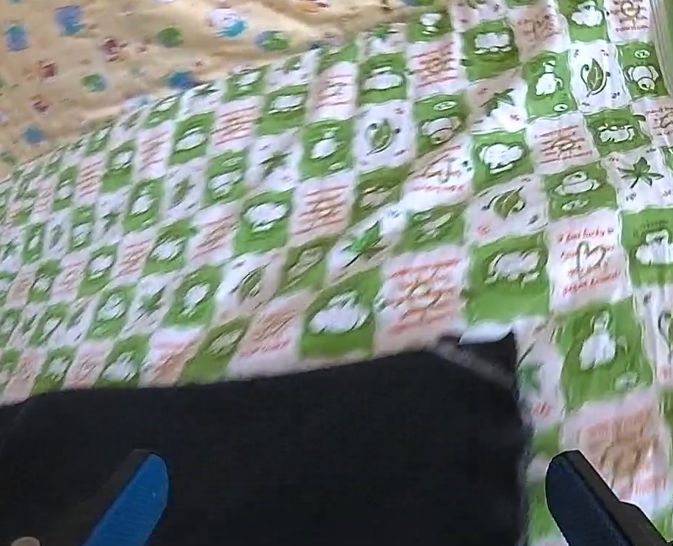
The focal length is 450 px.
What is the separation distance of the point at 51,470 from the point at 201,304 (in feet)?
0.48

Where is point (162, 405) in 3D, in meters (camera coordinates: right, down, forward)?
(-0.095, 0.069, 0.225)

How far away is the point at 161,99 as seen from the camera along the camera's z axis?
38.5 centimetres

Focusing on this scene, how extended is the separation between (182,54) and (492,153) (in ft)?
0.97

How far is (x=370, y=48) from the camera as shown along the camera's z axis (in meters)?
0.32

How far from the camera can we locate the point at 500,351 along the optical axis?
0.527 ft

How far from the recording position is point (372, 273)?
0.763 ft

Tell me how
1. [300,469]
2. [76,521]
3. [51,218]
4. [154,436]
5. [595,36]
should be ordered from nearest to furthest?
1. [76,521]
2. [300,469]
3. [154,436]
4. [595,36]
5. [51,218]

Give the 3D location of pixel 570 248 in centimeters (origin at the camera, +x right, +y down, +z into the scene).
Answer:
(11.3, -1.4, 19.9)

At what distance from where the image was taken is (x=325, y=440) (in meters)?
0.17

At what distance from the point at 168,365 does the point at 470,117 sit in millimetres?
249

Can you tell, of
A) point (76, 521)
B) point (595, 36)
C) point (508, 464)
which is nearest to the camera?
point (76, 521)

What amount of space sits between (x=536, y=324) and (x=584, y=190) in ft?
0.29

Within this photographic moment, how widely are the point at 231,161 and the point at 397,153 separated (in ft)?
0.42

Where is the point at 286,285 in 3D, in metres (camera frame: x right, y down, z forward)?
(-0.029, 0.007, 0.267)

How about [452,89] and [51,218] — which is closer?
[452,89]

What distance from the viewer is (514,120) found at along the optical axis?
0.26 metres

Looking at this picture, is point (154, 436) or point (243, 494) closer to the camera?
point (243, 494)

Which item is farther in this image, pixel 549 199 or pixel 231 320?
pixel 231 320

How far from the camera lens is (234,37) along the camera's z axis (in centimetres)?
35.9

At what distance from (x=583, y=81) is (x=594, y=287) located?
0.16m

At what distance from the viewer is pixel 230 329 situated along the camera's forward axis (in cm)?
26.3

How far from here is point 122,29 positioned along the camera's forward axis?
0.35 m
